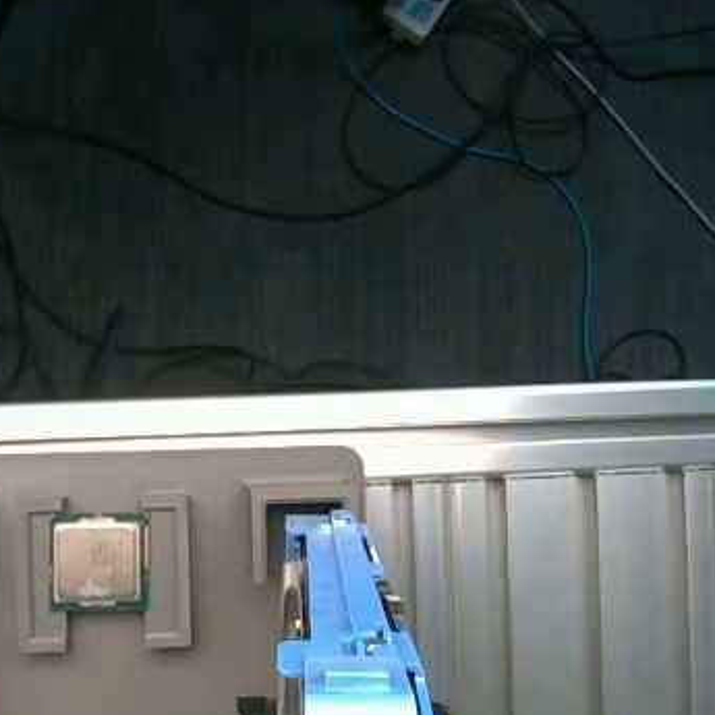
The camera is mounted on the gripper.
The width of the processor chip at column 96, row 548 is 3 centimeters.
